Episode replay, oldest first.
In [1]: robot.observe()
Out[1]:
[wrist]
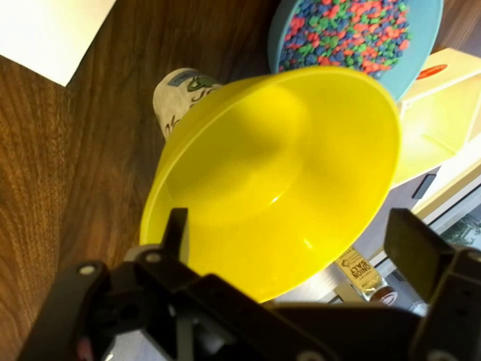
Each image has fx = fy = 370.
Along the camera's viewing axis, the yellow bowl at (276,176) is 29.9 centimetres out.
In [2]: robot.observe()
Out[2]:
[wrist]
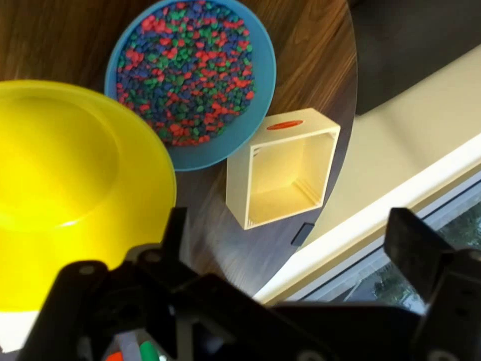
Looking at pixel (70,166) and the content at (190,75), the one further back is the content at (190,75).
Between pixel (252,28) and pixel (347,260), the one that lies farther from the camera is pixel (347,260).
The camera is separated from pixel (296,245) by 70.5 centimetres.
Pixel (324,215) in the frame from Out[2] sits 117.1 centimetres from the camera.
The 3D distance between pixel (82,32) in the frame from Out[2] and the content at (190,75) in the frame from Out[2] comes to 11.0 centimetres.
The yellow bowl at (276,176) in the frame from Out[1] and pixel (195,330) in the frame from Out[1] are 21.0 centimetres apart.
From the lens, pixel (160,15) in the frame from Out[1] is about 29.7 centimetres away.
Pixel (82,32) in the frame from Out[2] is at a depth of 34.0 centimetres.
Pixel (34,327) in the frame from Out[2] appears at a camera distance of 8.3 centimetres.
